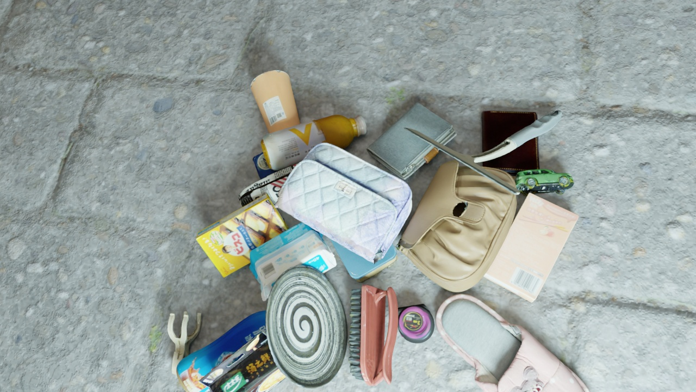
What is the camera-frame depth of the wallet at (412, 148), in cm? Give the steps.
Edges: (384, 167), (440, 117)
True size across the line of sight ≈ 13.3 cm
Size in the image = √((440 - 384)² + (167 - 117)²) = 75 px
Focal length ≈ 500 px
Distance from the camera = focal length × true size / size in the image = 500 × 13.3 / 75 = 88.7 cm
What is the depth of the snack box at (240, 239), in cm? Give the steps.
Edges: (207, 256), (281, 215)
True size across the line of sight ≈ 14.4 cm
Size in the image = √((281 - 207)² + (256 - 215)²) = 85 px
Distance from the camera = focal length × true size / size in the image = 500 × 14.4 / 85 = 84.7 cm
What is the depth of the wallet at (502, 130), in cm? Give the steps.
Edges: (512, 111), (512, 175)
True size across the line of sight ≈ 11.2 cm
Size in the image = 175 - 111 = 64 px
Distance from the camera = focal length × true size / size in the image = 500 × 11.2 / 64 = 87.5 cm
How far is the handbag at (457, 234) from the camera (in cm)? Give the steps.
Edges: (486, 177), (430, 280)
True size across the line of sight ≈ 18.4 cm
Size in the image = √((486 - 430)² + (280 - 177)²) = 117 px
Distance from the camera = focal length × true size / size in the image = 500 × 18.4 / 117 = 78.6 cm
